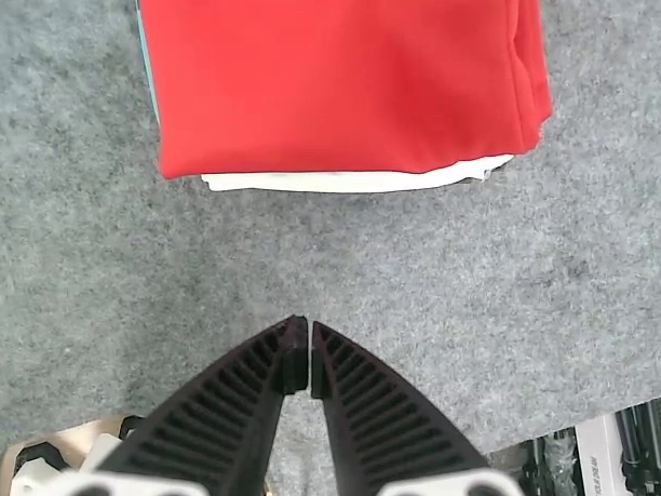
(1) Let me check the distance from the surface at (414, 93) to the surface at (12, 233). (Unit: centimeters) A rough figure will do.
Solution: My estimate is 20 centimeters.
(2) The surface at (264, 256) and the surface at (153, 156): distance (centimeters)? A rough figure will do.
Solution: Roughly 7 centimeters.
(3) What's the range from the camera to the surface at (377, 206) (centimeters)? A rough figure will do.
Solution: About 26 centimeters from the camera.
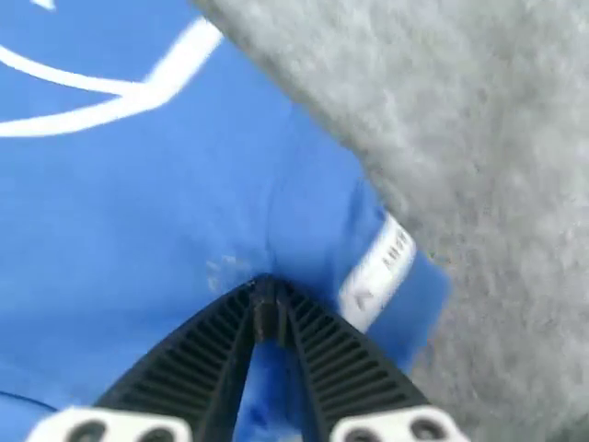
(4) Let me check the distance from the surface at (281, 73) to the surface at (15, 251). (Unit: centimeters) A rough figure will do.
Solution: My estimate is 9 centimeters.
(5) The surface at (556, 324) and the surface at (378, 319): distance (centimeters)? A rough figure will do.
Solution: Roughly 8 centimeters.
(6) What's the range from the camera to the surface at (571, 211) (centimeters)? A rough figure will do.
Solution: About 15 centimeters from the camera.
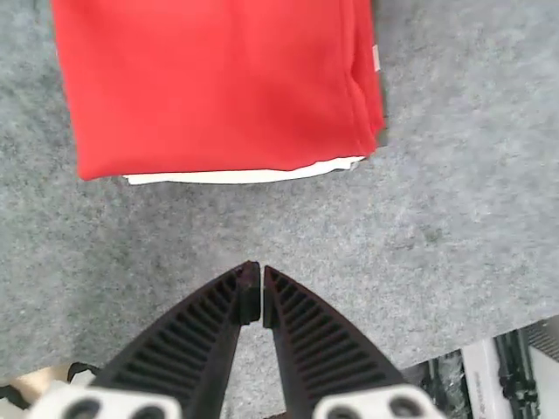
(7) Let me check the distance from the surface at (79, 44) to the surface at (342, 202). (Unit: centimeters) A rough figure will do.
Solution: My estimate is 18 centimeters.
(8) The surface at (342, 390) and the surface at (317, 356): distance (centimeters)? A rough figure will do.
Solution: Roughly 1 centimeter.
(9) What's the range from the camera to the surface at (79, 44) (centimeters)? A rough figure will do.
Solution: About 17 centimeters from the camera.
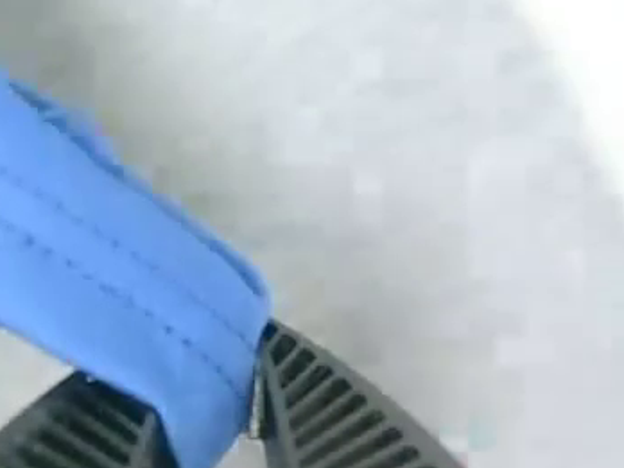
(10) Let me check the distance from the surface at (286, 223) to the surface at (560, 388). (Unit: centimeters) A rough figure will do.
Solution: My estimate is 20 centimeters.
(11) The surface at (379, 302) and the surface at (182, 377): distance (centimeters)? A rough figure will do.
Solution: Roughly 29 centimeters.
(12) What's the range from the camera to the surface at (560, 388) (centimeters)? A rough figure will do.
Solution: About 47 centimeters from the camera.
